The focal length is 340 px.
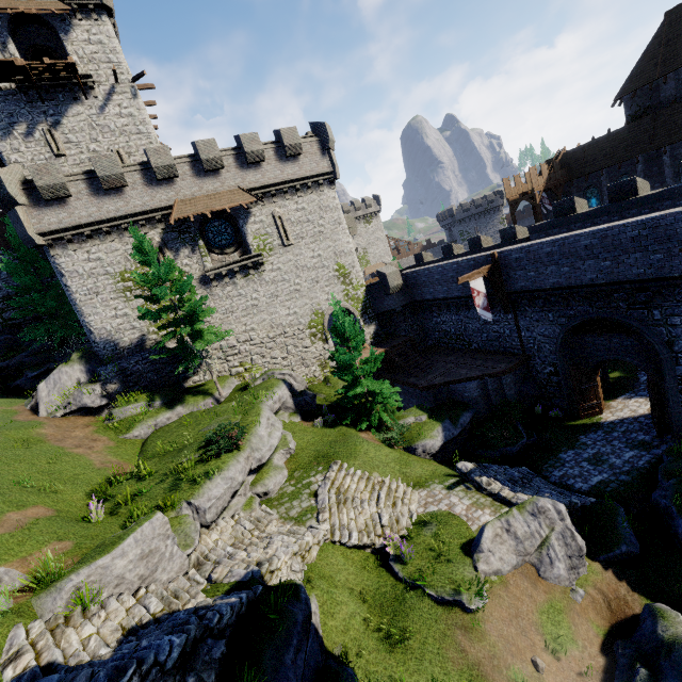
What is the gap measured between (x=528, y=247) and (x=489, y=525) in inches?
585

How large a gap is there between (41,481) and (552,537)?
1826 centimetres

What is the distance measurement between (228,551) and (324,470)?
5625 millimetres

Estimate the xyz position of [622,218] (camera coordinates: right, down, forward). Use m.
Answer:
(14.81, -6.41, 17.92)

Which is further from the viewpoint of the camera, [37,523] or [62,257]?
[62,257]

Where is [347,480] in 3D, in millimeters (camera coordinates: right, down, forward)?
(302, 6073, 14891)

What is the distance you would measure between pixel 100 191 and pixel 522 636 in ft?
92.2

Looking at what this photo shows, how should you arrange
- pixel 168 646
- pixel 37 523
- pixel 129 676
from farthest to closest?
pixel 37 523 > pixel 168 646 > pixel 129 676

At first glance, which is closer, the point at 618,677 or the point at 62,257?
the point at 618,677

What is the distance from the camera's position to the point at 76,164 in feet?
79.9

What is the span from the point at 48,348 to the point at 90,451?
17466 millimetres

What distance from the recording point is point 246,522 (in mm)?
12602

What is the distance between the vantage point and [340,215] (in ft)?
90.8

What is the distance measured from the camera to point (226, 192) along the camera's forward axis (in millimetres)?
23312

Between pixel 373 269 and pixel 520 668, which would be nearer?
pixel 520 668

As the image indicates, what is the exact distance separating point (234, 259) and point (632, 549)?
2482 cm

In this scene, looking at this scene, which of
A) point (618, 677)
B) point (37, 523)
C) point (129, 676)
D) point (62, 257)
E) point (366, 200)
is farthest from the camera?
point (366, 200)

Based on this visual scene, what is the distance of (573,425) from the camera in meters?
20.2

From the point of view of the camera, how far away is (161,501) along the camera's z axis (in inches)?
473

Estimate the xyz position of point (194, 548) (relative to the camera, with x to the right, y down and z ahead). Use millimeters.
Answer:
(-4471, 6325, 10406)

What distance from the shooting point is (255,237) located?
81.3 feet

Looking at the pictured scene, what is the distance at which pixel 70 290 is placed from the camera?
20297mm

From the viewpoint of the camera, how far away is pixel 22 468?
1322 centimetres
